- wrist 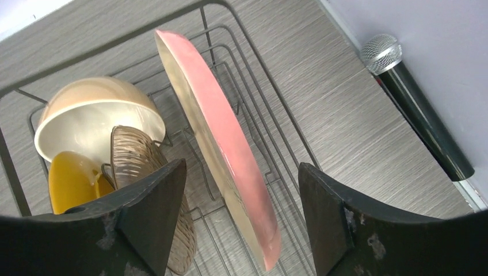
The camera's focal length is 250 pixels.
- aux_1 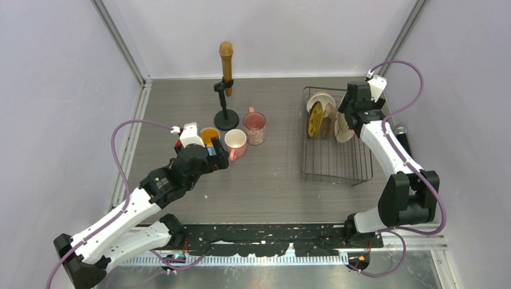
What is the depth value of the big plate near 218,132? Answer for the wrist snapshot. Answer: 11.8 cm
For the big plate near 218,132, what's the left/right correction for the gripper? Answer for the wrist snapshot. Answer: Left: 0.9 cm
